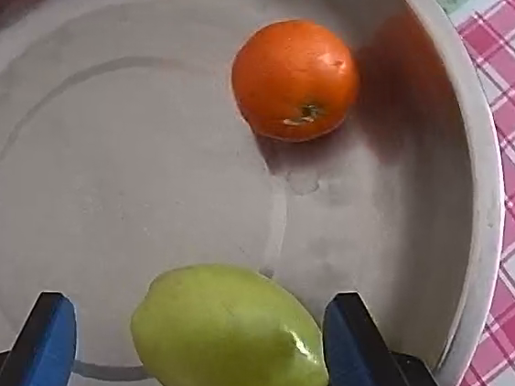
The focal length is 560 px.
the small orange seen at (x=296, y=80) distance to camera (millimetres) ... 157
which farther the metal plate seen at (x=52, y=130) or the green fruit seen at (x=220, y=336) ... metal plate
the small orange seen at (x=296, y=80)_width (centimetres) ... 4
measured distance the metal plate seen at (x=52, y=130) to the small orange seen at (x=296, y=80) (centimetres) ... 10
